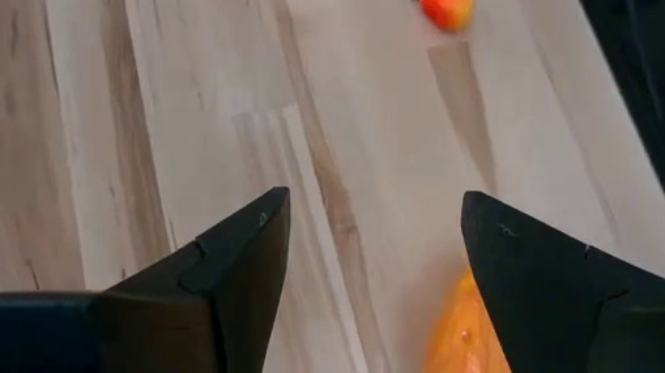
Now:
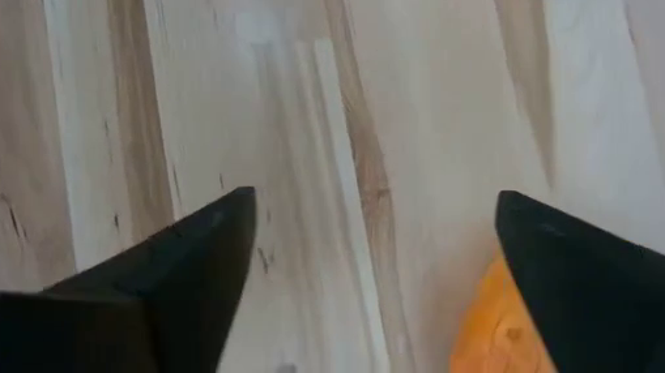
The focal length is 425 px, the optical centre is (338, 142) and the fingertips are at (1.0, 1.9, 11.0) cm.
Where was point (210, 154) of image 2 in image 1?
[201, 207]
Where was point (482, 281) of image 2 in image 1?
[445, 297]
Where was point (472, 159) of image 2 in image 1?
[425, 194]
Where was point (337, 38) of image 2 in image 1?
[302, 104]
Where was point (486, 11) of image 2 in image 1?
[425, 69]
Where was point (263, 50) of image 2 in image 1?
[240, 119]
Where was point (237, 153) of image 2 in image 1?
[223, 204]
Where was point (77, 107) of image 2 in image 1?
[87, 177]
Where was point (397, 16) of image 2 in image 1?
[351, 81]
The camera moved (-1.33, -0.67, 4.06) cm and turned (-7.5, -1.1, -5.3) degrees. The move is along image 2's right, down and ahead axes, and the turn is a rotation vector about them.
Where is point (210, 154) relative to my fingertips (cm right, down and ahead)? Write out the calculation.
Match in image 1: (201, 207)
Lens distortion: small, but there's too little parallax to triangulate reliably
Depth by eye ≈ 20.3 cm
Right of the camera = (x - centre x) * depth / focal length = (210 - 338) * 20.3 / 425 = -6.1 cm
Down from the camera = (y - centre y) * depth / focal length = (154 - 142) * 20.3 / 425 = 0.6 cm
Offset = (right, down, depth) - fingertips = (-6.1, 0.6, 20.3) - (1.0, 1.9, 11.0) = (-7.1, -1.3, 9.3) cm
Between the fingers? no
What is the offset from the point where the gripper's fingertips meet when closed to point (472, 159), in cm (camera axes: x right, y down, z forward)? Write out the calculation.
Match in image 1: (425, 194)
Lens distortion: small
With the camera's turn undone = (425, 194) rotated by (7.5, 1.1, 5.3) degrees = (430, 146)
Disparity in x = 430 - 472 = -42 px
Pixels from centre = 430 - 338 = 92 px
Depth = (focal length * move right - pixels from centre * move ahead) / disparity = (425 * (-1.33) - 92 * 4.06) / (-42) = (-565.25 - 373.52) / (-42) = -938.77 / (-42) = 22.4 cm
Right of the camera = (x - centre x) * depth / focal length = (472 - 338) * 22.4 / 425 = 7.1 cm
Down from the camera = (y - centre y) * depth / focal length = (159 - 142) * 22.4 / 425 = 0.9 cm
Offset = (right, down, depth) - fingertips = (7.1, 0.9, 22.4) - (1.0, 1.9, 11.0) = (6.1, -1.0, 11.4) cm
Between the fingers? no
